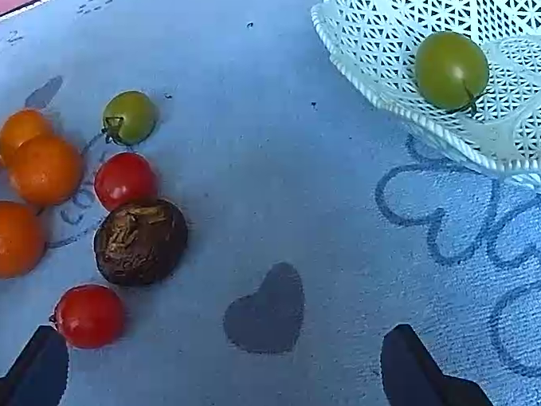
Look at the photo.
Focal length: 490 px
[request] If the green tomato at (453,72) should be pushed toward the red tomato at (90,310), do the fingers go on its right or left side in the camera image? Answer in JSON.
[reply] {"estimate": "right"}
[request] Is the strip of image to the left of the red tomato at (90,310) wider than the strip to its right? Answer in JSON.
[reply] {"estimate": "no"}
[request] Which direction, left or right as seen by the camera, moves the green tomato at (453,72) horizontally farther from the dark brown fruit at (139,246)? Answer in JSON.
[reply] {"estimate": "right"}
